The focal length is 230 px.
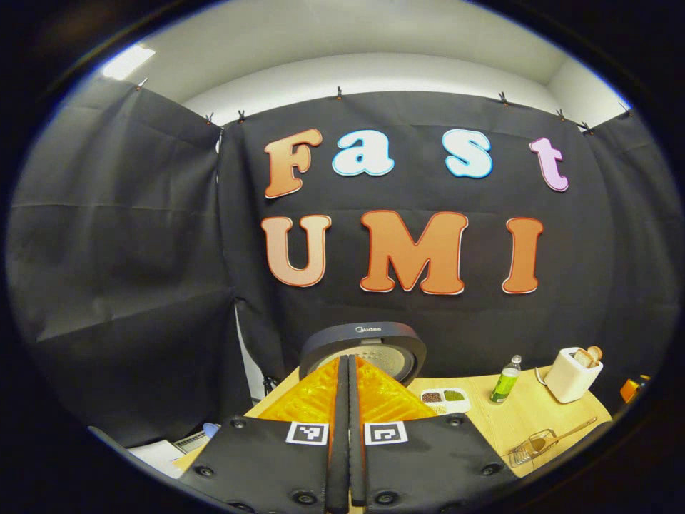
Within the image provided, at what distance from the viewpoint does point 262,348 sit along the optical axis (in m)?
1.06

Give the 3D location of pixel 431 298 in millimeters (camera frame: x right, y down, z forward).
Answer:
(312, 167, 747)

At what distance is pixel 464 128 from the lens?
68.5cm

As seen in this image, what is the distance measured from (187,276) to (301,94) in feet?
3.85

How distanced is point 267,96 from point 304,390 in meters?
1.50

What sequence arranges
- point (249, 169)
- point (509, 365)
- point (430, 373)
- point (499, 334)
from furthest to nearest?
point (249, 169) > point (430, 373) > point (499, 334) > point (509, 365)

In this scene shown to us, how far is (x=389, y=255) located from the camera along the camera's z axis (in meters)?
0.79

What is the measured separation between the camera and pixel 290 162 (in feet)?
2.99

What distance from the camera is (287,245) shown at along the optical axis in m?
0.94

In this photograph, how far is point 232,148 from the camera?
1013mm

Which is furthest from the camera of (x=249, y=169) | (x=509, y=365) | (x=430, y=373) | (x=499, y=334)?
(x=249, y=169)

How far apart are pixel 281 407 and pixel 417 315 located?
758 mm

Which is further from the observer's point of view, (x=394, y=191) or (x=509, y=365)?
(x=394, y=191)

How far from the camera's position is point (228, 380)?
890mm

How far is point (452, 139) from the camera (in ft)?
2.31

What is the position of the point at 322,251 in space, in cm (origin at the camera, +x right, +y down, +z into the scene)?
(-7.6, -2.3, 87.8)

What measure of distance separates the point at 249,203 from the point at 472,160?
1010 millimetres

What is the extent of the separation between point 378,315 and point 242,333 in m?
0.72

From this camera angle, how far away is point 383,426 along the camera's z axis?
0.210 feet

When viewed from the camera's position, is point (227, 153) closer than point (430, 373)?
No

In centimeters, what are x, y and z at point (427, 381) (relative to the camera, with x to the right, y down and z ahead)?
(31.7, 53.3, 69.6)

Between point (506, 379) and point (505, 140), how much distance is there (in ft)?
3.23

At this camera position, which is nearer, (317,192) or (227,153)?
(317,192)
